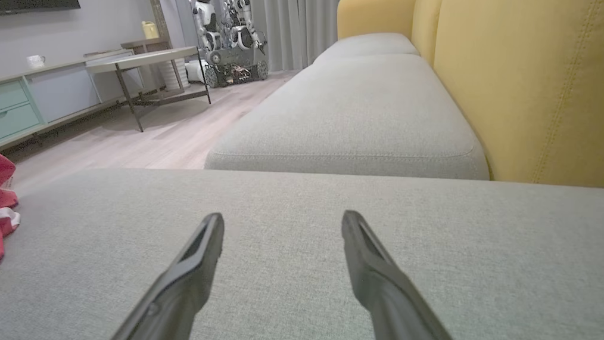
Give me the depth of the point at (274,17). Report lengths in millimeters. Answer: 3537 millimeters
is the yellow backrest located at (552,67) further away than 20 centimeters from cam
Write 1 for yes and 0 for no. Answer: 1
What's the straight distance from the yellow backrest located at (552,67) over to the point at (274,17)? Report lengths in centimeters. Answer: 358.4 centimeters
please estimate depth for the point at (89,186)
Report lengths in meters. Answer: 0.436 meters
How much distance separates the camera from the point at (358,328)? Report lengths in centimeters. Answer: 18.0 centimeters
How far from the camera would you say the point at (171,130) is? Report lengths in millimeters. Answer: 1963 millimeters
